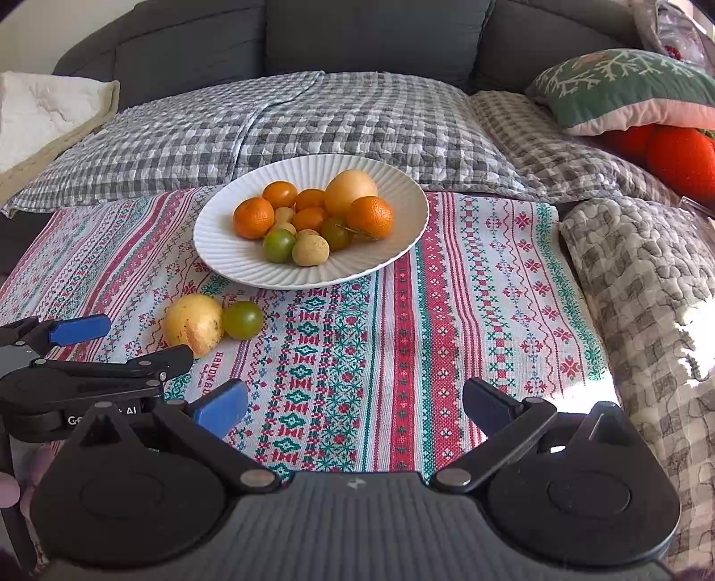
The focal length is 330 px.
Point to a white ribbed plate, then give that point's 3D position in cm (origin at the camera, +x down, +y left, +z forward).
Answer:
(214, 250), at (-4.4, 11.6, 25.7)

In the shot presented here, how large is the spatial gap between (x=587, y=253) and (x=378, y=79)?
0.585m

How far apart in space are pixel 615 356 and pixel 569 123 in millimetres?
321

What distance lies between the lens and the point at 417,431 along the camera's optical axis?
185mm

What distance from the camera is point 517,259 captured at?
0.280 m

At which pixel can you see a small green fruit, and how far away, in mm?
[242, 318], 225 mm

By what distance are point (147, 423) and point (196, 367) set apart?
0.535 ft

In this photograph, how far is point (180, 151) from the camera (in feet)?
1.266

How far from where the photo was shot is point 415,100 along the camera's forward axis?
500mm

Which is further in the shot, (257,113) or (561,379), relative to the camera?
(257,113)

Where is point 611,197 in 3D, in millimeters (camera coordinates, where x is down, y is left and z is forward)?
(-117, -282, 272)

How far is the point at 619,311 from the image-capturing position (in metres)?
0.221

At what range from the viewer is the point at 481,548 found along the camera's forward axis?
0.038 metres

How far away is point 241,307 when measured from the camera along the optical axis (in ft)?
0.746

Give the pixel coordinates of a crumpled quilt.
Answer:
[647, 277]

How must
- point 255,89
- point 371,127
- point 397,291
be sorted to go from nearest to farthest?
1. point 397,291
2. point 371,127
3. point 255,89

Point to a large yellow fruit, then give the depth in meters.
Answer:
(192, 323), 0.211 meters

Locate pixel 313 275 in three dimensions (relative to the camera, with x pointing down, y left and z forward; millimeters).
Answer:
(-20, 30, 238)

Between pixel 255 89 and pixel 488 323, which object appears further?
pixel 255 89

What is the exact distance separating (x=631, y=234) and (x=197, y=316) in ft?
1.233

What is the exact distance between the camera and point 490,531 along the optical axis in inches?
1.61
